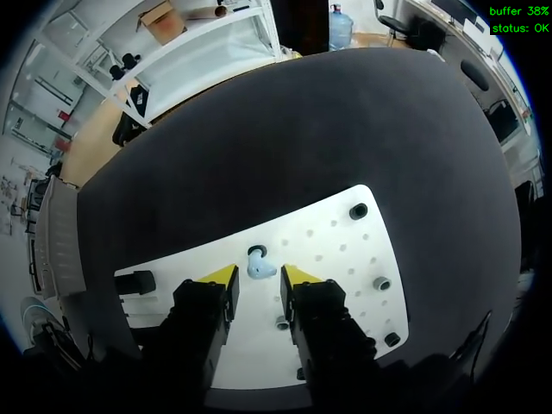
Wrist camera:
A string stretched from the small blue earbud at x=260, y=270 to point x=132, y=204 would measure 18.2 centimeters.
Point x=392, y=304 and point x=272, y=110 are 21.3 centimeters apart.
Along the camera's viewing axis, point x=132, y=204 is 18.1 centimeters out.
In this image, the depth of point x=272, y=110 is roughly 17.0 centimeters.
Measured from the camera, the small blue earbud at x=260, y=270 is 10.2 centimeters away.
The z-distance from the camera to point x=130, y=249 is 16.8 centimeters.
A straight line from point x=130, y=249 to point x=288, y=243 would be 18.2 centimeters long.
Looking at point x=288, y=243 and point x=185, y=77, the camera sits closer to point x=288, y=243.
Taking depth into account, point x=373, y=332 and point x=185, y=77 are 169.1 centimeters apart.
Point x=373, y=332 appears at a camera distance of 10.2 centimeters.
